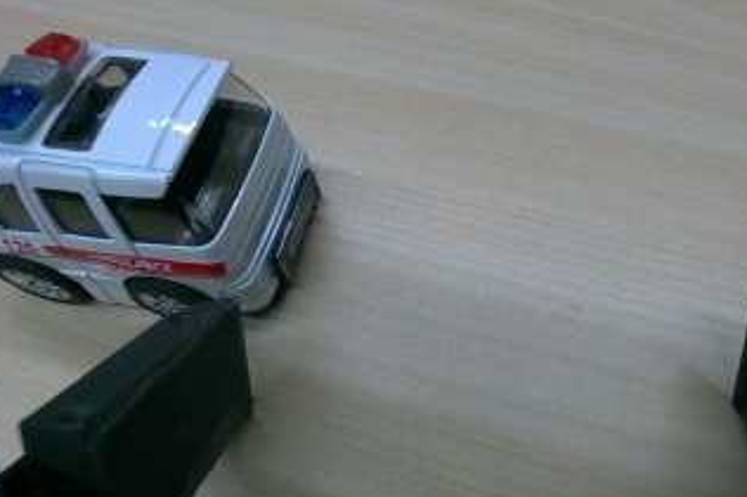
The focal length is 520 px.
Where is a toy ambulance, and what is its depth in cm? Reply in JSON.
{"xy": [143, 192], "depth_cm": 7.6}
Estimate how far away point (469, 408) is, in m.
0.10
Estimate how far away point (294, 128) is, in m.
0.13
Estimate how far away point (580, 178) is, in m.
0.12
